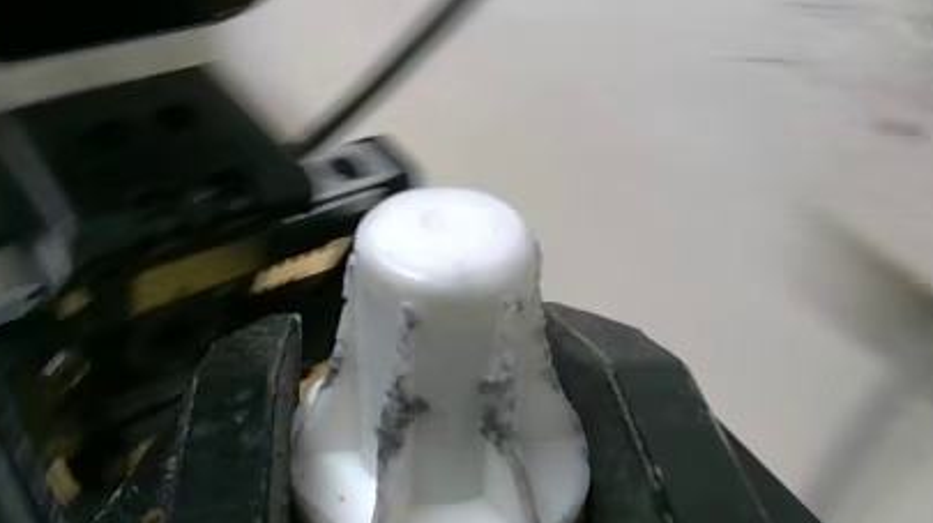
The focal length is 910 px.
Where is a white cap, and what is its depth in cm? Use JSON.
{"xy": [441, 448], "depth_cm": 7.1}
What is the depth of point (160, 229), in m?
0.120
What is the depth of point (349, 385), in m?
0.076
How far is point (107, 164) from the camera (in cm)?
12.3
